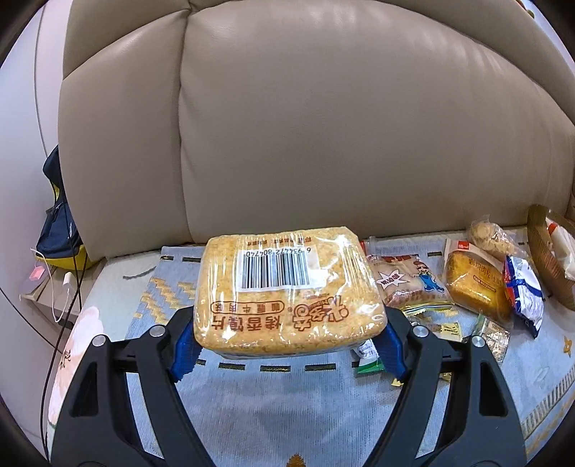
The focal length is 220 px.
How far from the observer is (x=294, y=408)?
0.488 ft

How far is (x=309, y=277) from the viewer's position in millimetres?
88

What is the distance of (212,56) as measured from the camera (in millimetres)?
156

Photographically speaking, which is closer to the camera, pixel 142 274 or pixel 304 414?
pixel 304 414

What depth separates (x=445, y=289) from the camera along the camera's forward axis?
6.99 inches

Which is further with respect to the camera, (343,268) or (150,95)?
(150,95)

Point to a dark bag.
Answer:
(57, 230)

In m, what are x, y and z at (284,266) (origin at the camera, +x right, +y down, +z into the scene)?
(-0.001, 0.013, 0.092)

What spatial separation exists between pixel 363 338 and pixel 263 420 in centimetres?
14.4

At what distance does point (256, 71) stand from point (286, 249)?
0.572 feet

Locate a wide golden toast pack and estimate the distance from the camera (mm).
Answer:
[283,287], 86 mm

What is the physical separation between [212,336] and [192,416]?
0.152 metres

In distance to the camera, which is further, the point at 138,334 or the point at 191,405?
the point at 138,334

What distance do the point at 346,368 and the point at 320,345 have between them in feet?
0.451

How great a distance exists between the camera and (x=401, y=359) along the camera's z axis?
63mm

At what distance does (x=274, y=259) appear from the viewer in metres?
0.095

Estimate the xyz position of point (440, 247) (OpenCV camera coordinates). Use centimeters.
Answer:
(21.8, 1.7, 25.9)

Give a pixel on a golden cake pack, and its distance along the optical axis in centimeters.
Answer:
(474, 284), 19.0 centimeters

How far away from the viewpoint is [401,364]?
2.43 inches

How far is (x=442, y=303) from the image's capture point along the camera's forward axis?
168 millimetres
